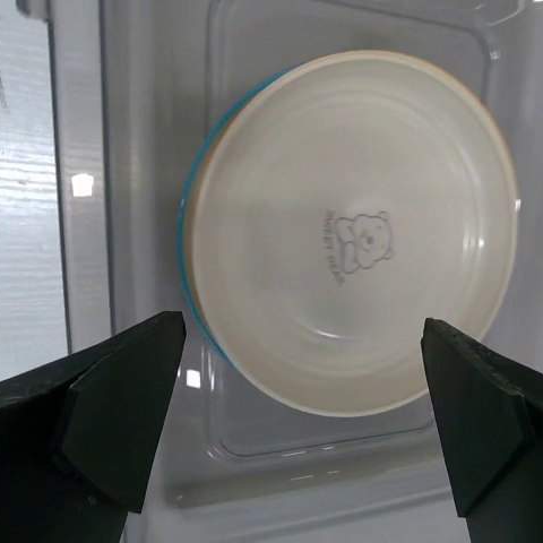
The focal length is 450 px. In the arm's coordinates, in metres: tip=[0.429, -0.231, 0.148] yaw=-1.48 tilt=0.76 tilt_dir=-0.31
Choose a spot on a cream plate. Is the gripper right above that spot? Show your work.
Cream plate: at (352, 212)
Spot straight below the gripper: (240, 270)
Gap right in the picture ~ 0.069 m
Gap up in the picture ~ 0.032 m
Picture right, in the arm's axes = (cos(yaw), sin(yaw)) = (cos(-1.48), sin(-1.48)) = (0.091, -0.996)
Picture up, in the arm's axes = (-sin(yaw), cos(yaw)) = (0.996, 0.091)
Move = gap right * picture right + gap up * picture up = 0.069 * (0.091, -0.996) + 0.032 * (0.996, 0.091) = (0.038, -0.066) m
Target = tip + move = (0.429, -0.231) + (0.038, -0.066) = (0.467, -0.297) m
Distance to move = sqrt(0.038**2 + (-0.066)**2) = 0.076 m
Lined up (within 0.02 m)? 0.076 >= 0.02, so no
